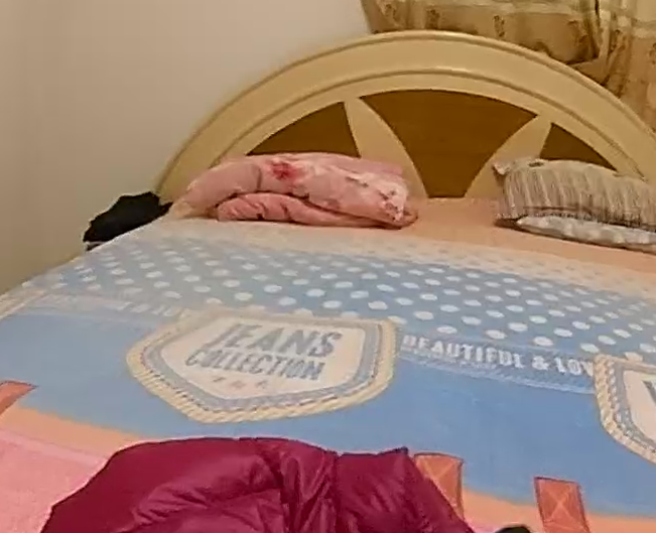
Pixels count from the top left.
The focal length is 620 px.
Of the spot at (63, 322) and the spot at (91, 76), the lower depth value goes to the spot at (63, 322).
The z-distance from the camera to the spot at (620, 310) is 104 cm.
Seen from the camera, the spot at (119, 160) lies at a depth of 212 cm.
